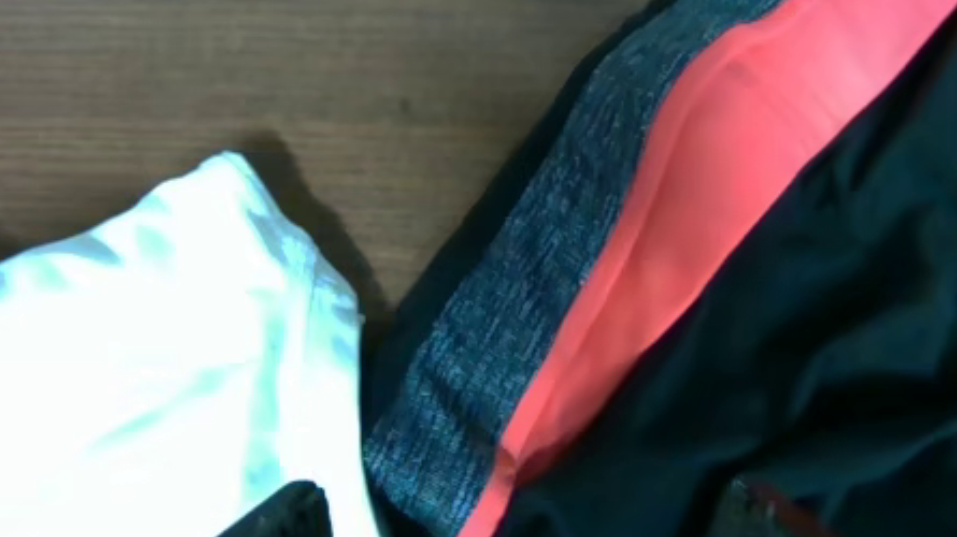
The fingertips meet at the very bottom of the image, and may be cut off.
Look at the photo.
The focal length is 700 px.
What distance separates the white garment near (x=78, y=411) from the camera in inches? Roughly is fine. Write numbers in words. Seven inches
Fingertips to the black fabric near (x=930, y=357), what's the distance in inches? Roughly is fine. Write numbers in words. Seven inches
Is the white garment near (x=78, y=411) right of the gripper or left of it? Left
